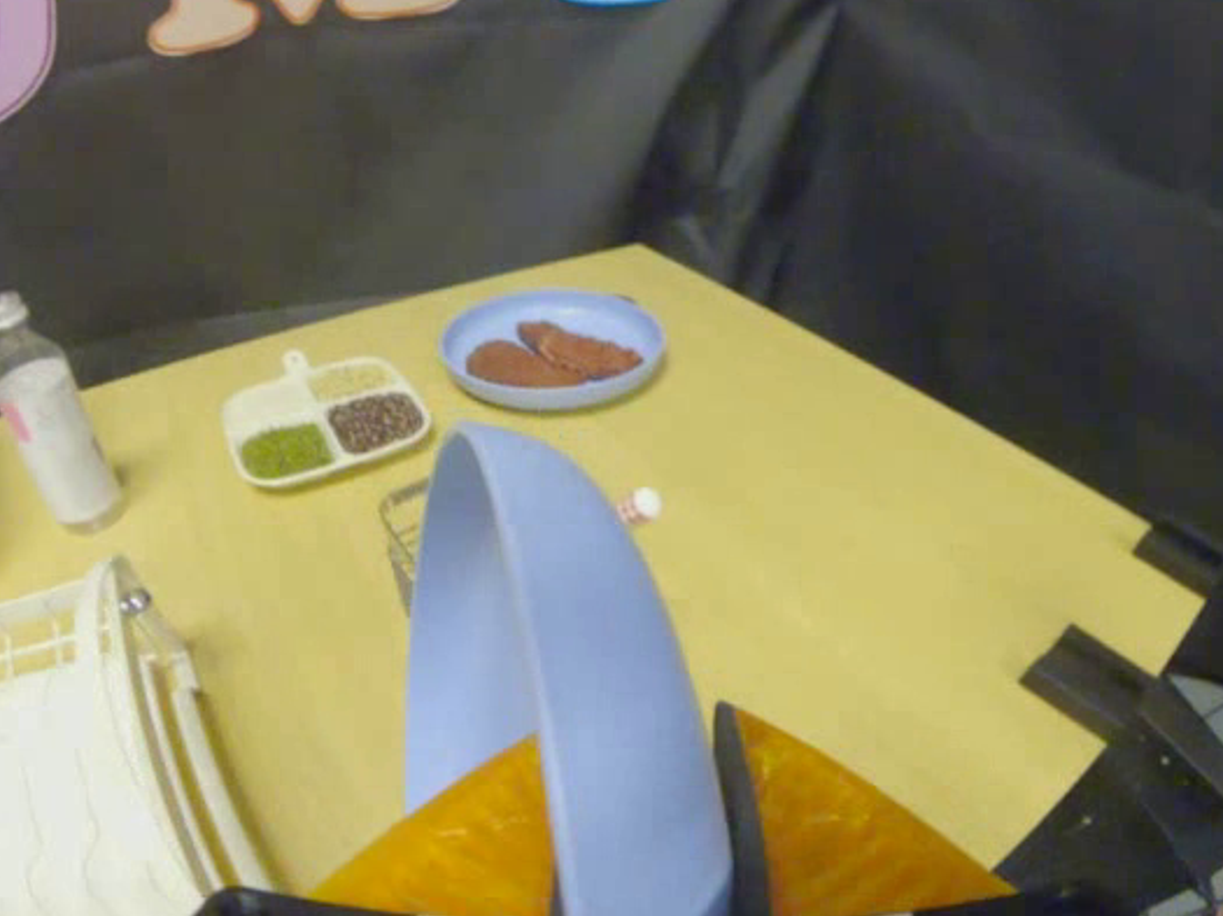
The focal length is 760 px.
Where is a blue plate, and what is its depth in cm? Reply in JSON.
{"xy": [595, 315], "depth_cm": 77.7}
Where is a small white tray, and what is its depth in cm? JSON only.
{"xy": [285, 402], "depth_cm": 62.1}
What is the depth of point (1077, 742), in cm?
36.8
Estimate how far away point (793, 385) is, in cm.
70.8
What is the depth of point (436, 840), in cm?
8.8
